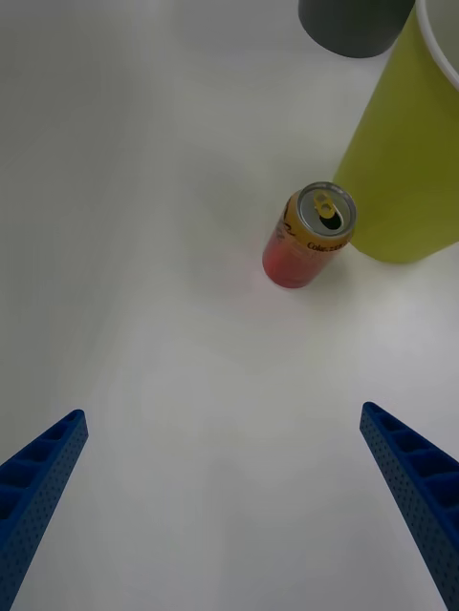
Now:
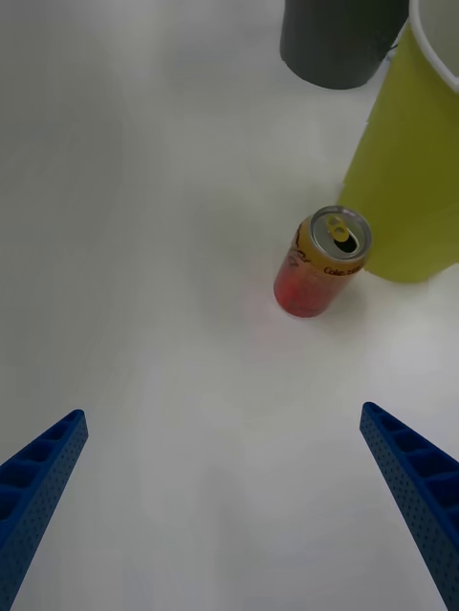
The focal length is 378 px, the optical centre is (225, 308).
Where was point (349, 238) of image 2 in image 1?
[334, 215]
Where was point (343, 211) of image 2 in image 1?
[332, 188]
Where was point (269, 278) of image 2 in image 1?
[259, 247]
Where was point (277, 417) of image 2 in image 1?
[254, 380]
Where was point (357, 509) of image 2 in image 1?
[319, 468]
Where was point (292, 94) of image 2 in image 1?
[303, 59]
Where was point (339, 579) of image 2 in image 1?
[295, 526]
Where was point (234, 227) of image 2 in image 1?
[230, 195]
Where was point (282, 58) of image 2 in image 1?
[297, 18]
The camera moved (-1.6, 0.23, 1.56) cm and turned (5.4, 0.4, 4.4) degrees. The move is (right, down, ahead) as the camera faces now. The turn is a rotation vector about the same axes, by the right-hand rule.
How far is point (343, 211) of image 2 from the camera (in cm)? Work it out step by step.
In image 1: (332, 188)
Lens distortion: small
Without the rotation = (332, 188) rotated by (-5.4, -0.4, -4.4) degrees = (319, 219)
Disparity in x = 319 - 343 = -24 px
Pixels from centre = 319 - 225 = 94 px
Depth = (focal length · move right - pixels from centre · move ahead) / disparity = (378 · (-1.6) - 94 · 1.56) / (-24) = (-604.8 - 146.64) / (-24) = -751.44 / (-24) = 31.3 cm
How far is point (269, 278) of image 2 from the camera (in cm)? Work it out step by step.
In image 1: (259, 247)
Lens distortion: small
Without the rotation = (259, 247) rotated by (-5.4, -0.4, -4.4) degrees = (253, 281)
Disparity in x = 253 - 269 = -16 px
Pixels from centre = 253 - 225 = 28 px
Depth = (focal length · move right - pixels from centre · move ahead) / disparity = (378 · (-1.6) - 28 · 1.56) / (-16) = (-604.8 - 43.68) / (-16) = -648.48 / (-16) = 40.5 cm
